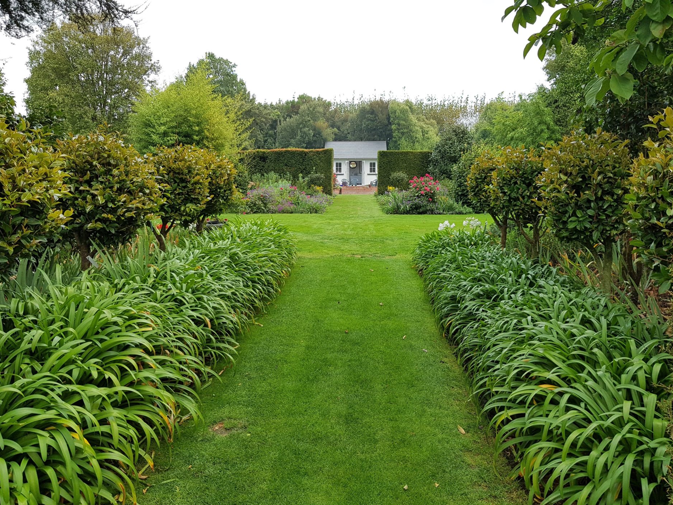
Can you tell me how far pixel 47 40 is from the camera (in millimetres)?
26605

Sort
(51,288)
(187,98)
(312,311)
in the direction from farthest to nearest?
1. (187,98)
2. (312,311)
3. (51,288)

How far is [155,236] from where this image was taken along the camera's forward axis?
6232mm

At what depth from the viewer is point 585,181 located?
4.04 m

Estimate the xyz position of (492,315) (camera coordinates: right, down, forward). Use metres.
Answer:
(1.37, 0.55, 3.77)

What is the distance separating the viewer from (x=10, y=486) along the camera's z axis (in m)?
1.84

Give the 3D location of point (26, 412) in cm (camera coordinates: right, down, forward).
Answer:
(-145, 75, 201)

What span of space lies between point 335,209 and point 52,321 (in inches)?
548

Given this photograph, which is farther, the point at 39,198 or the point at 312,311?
the point at 312,311

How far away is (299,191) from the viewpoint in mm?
19008

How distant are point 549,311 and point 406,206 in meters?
11.9

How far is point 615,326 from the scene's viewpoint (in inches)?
118

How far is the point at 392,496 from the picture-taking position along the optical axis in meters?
2.39

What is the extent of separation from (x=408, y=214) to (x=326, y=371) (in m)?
11.6

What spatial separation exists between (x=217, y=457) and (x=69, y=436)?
3.09 feet

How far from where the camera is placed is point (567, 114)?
15.0 meters

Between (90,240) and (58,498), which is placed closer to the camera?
(58,498)

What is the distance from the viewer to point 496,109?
2321cm

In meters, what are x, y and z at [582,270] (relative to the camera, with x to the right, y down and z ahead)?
(2.64, 0.20, 4.60)

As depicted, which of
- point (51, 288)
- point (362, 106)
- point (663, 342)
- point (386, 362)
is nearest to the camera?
point (663, 342)

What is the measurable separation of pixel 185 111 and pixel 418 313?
41.0 ft

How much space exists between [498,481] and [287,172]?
1951cm
